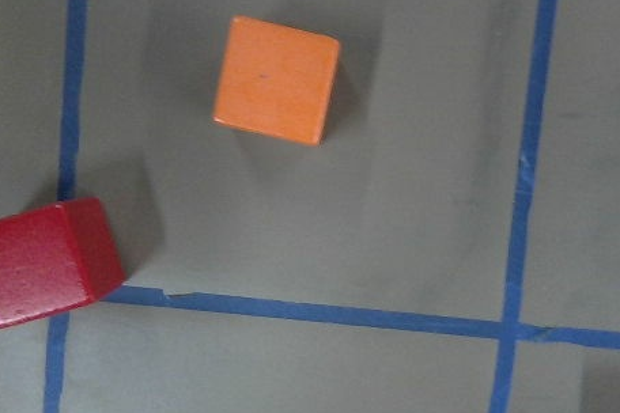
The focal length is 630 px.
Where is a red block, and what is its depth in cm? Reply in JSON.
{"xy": [46, 261], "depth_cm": 28.8}
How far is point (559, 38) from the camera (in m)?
0.331
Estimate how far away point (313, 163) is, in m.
0.335
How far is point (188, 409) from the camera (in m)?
0.349
